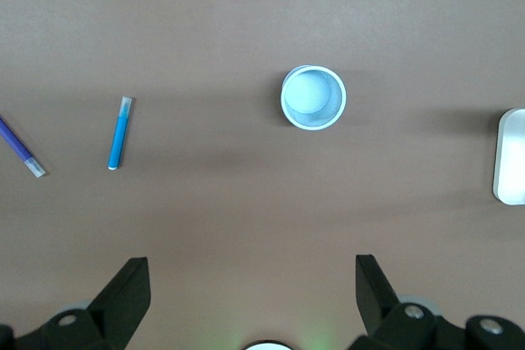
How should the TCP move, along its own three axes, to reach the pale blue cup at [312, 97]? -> 0.074 m right, 0.072 m up, 0.417 m forward
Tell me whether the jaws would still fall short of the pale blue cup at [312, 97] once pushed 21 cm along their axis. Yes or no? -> Yes
